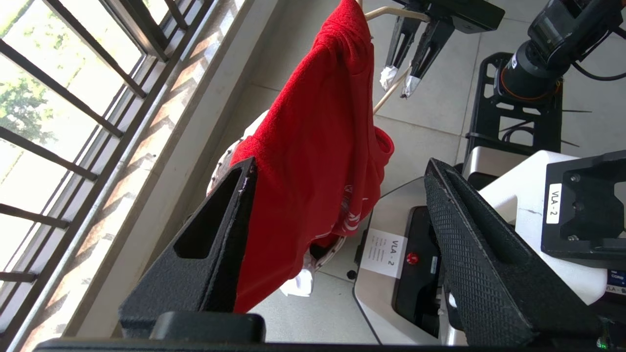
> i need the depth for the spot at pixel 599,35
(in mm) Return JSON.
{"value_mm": 447}
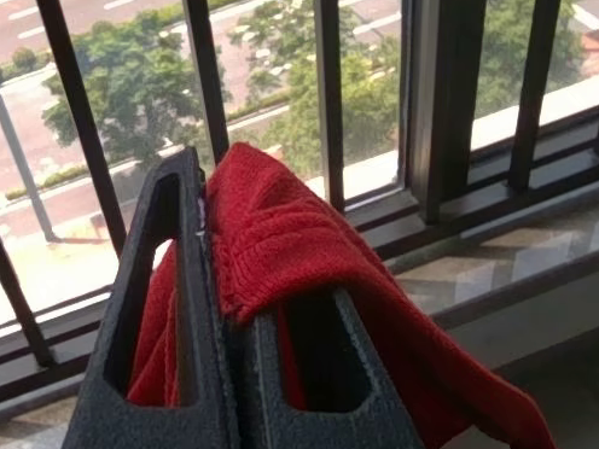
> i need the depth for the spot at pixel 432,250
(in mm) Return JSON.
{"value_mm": 1130}
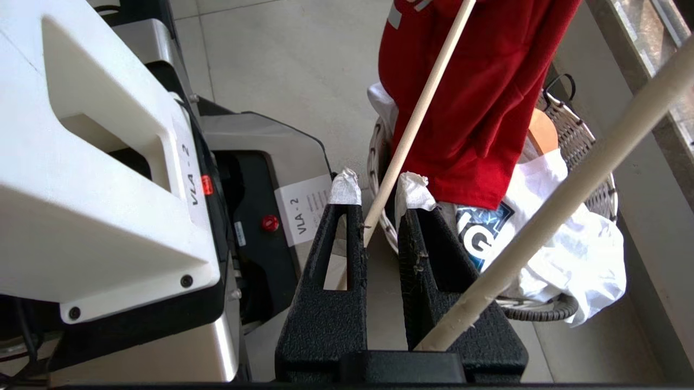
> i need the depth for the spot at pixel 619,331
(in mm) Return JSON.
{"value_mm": 803}
